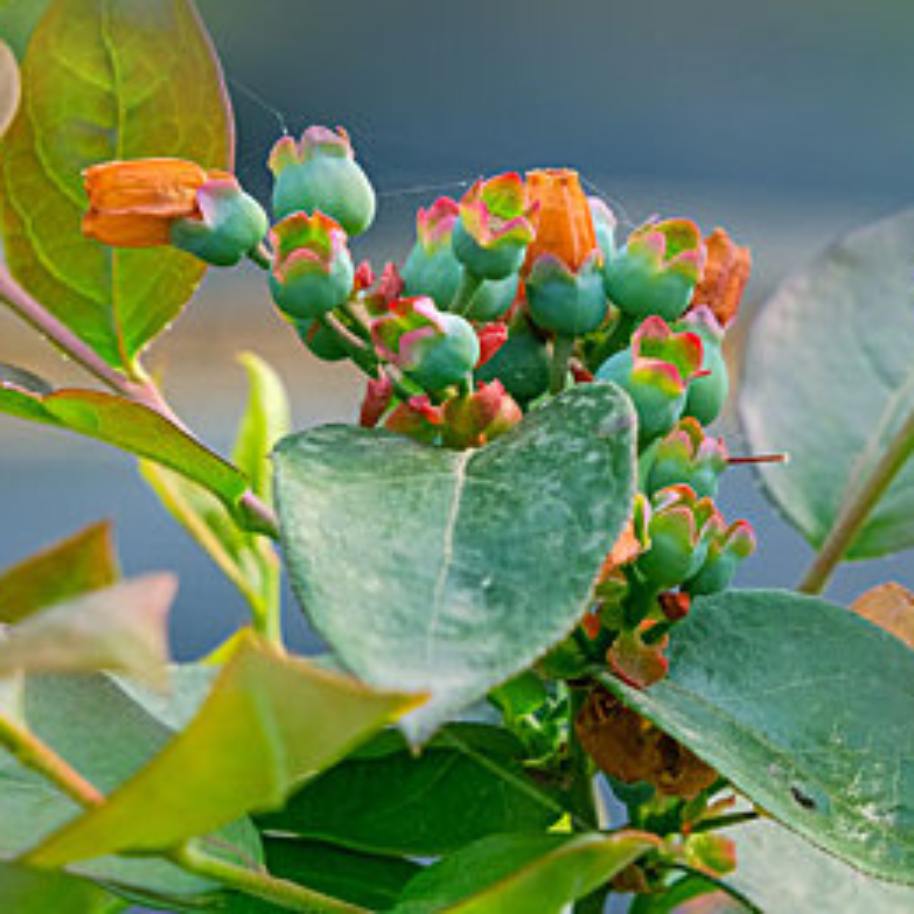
the unripe blueberry at (656, 376) distance from lens (cm): 19
depth order pixel (33, 162) vs the orange tubular flower at (138, 197) - farther: pixel (33, 162)
farther item, the green leaf at (842, 740) vs pixel (54, 57): pixel (54, 57)
the flower cluster depth from viewpoint (cm): 19
Distance (the flower cluster at (499, 337), the green leaf at (842, 740)) (cm): 3
